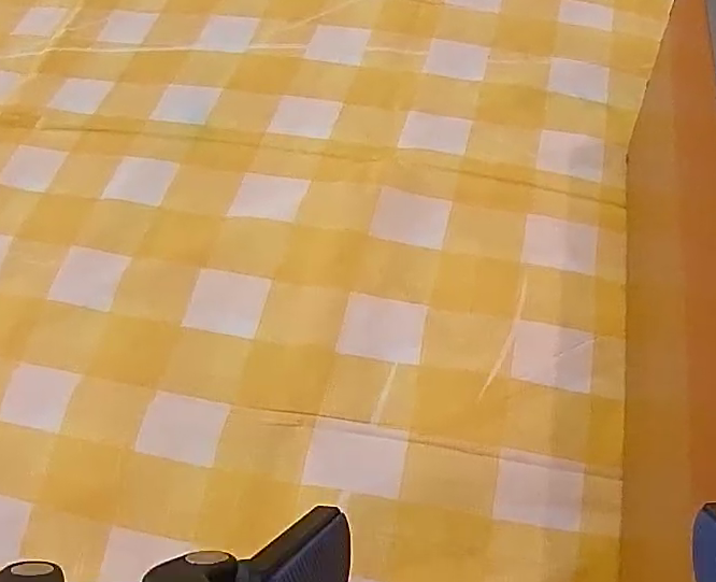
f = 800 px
In the depth comparison of the spot at pixel <19, 265> and the spot at pixel <701, 308>, the closer one is the spot at pixel <701, 308>.
The camera sees the spot at pixel <220, 419> at a depth of 0.286 m.
Measured from the camera, the closer of the spot at pixel <223, 336> and the spot at pixel <563, 524> is the spot at pixel <563, 524>.
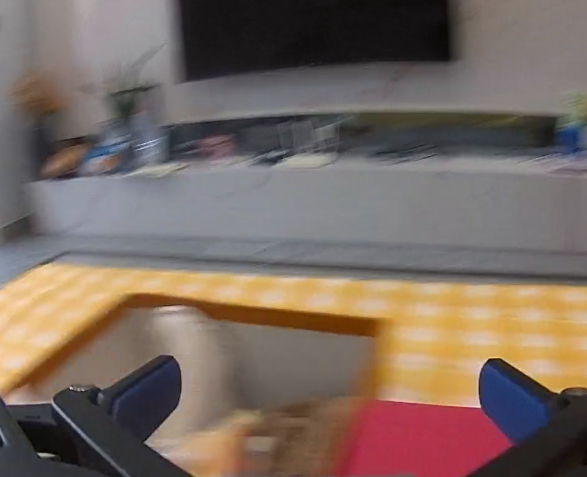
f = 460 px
In the depth comparison of the spot at pixel <35, 187> and the spot at pixel <68, 299>, the closer one is the spot at pixel <68, 299>.
The camera sees the spot at pixel <548, 188> at a depth of 1.406 m.
Measured from the camera, the closer of the spot at pixel <71, 247> and the spot at pixel <328, 60> is the spot at pixel <328, 60>.
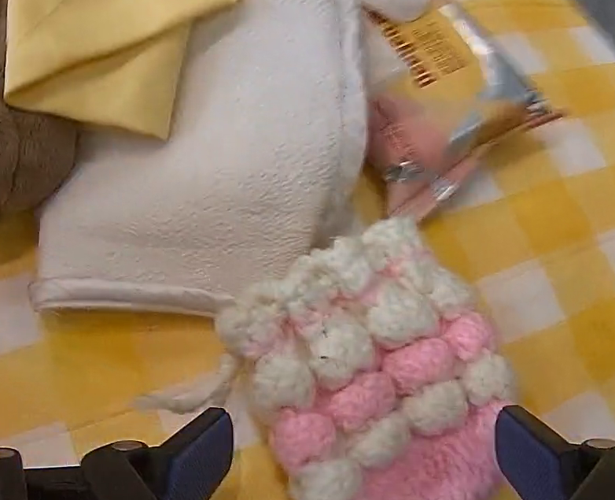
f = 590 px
In the depth comparison of the spot at pixel <543, 79> and the spot at pixel <461, 127>, the closer one is the spot at pixel <461, 127>.
The camera sees the spot at pixel <401, 131> at a depth of 0.204 m.
Measured from the camera, the closer of the spot at pixel <373, 127> and the spot at pixel <30, 415> is the spot at pixel <30, 415>.
